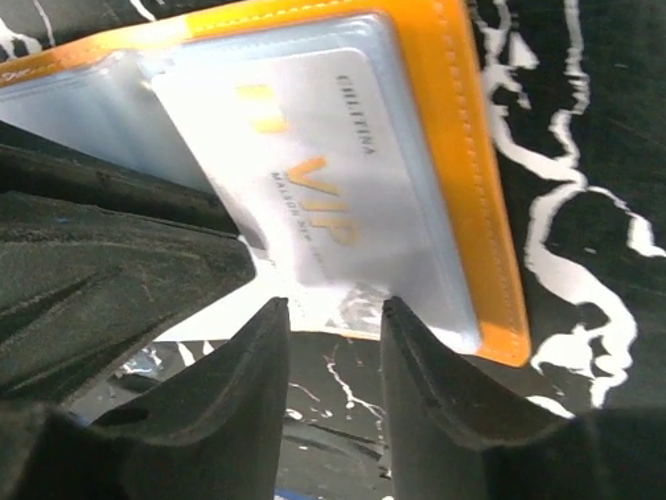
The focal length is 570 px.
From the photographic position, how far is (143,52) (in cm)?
12.5

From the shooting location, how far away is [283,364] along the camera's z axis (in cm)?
14.3

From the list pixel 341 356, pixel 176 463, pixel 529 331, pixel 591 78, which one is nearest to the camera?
pixel 176 463

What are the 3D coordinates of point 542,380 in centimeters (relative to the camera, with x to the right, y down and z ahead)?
(5.9, 3.7, 16.1)

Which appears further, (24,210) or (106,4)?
(106,4)

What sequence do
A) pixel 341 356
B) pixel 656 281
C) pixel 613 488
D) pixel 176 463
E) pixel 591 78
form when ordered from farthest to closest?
pixel 341 356, pixel 656 281, pixel 591 78, pixel 176 463, pixel 613 488

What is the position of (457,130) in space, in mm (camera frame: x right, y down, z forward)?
(24, -23, 109)

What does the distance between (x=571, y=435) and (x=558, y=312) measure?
109 mm

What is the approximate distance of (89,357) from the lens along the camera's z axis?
0.14m

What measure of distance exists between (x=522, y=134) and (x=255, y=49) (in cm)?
5.4

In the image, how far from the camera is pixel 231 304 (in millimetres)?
181

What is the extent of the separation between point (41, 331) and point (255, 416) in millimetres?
59

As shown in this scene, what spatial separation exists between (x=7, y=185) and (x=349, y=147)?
0.07m

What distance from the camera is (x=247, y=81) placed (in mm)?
114

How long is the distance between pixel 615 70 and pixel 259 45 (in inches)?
2.51

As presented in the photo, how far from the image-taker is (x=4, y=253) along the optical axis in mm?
111

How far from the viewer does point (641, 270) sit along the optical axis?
0.12 metres

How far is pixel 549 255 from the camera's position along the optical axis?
0.424 ft

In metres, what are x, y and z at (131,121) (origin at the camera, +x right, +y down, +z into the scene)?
(-0.048, -0.031, 0.137)

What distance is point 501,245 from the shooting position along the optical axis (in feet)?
0.42

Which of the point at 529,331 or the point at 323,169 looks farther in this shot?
the point at 529,331

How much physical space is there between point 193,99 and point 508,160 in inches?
2.67

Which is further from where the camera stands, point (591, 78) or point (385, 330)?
point (385, 330)
